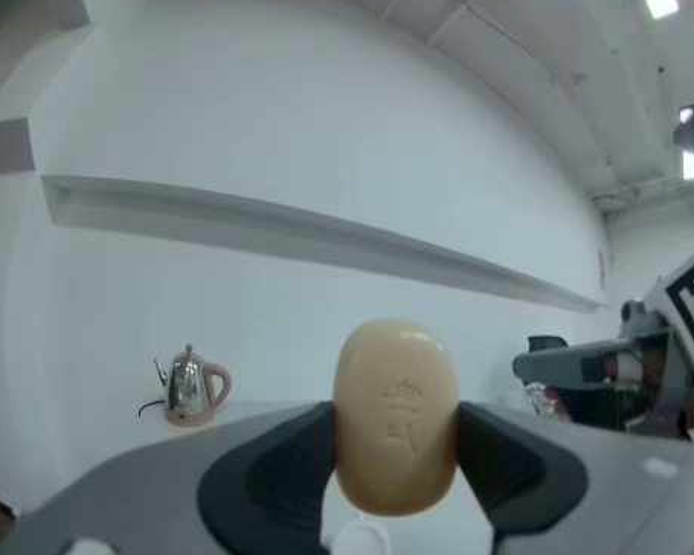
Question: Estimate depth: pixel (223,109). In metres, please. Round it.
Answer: Depth: 0.69m.

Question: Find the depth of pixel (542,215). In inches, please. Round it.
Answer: It's roughly 53in from the lens.

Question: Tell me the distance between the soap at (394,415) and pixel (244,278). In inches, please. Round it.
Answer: That's roughly 33in.

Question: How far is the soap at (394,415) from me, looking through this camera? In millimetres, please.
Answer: The camera is 76mm from the soap at (394,415).

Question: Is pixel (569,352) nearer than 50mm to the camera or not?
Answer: No

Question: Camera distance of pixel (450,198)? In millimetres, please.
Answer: 989mm from the camera.

